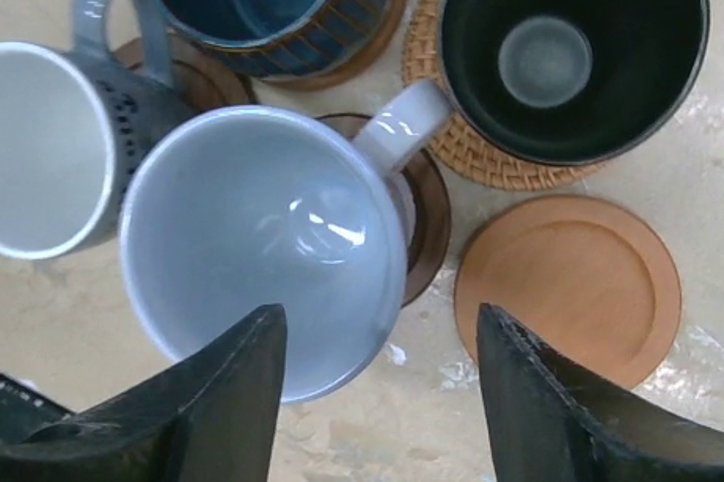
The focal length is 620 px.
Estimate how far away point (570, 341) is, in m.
0.255
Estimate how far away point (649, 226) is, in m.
0.241
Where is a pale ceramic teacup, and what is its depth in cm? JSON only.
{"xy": [255, 208], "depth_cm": 21.3}
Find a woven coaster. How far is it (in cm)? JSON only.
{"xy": [460, 148], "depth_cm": 25.2}
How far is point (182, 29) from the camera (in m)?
0.200
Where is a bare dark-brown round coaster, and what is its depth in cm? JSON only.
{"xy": [432, 212], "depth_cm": 25.6}
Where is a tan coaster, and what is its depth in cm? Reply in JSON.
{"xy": [572, 266], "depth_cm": 24.9}
